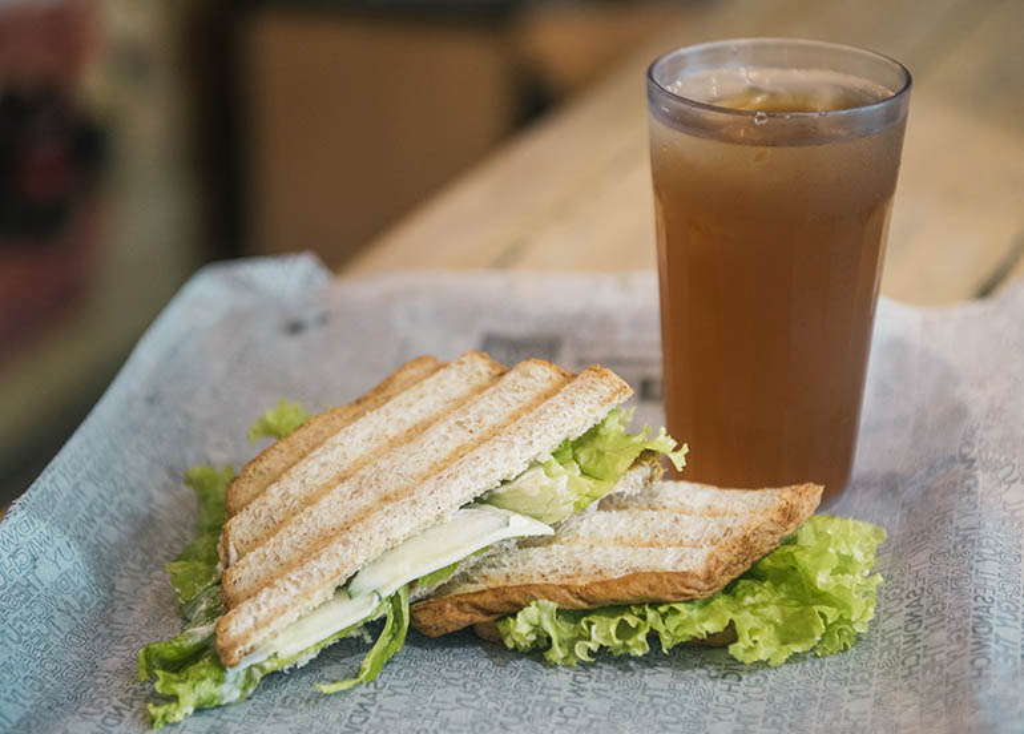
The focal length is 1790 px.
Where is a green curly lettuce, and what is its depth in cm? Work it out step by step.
Position in the image: (753, 605)
Edge pixels: (508, 648), (881, 579)
Apparent size = √((881 - 508)² + (648 - 579)²) = 379 px
Physical size ≈ 10.5 cm
Depth = focal length · physical size / apparent size = 1790 · 10.5 / 379 = 49.6 cm
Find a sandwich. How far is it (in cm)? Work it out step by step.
Position in the image: (386, 512)
Edge pixels: (138, 660), (625, 384)
Apparent size = √((625 - 138)² + (660 - 384)²) = 560 px
Physical size ≈ 15.9 cm
Depth = focal length · physical size / apparent size = 1790 · 15.9 / 560 = 50.8 cm
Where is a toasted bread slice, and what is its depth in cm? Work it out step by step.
Position in the image: (408, 496)
Edge pixels: (217, 624), (604, 368)
Apparent size = √((604 - 217)² + (624 - 368)²) = 464 px
Physical size ≈ 13.1 cm
Depth = focal length · physical size / apparent size = 1790 · 13.1 / 464 = 50.5 cm
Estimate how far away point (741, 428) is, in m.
0.561
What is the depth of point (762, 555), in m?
0.503
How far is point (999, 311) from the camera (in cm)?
64.0
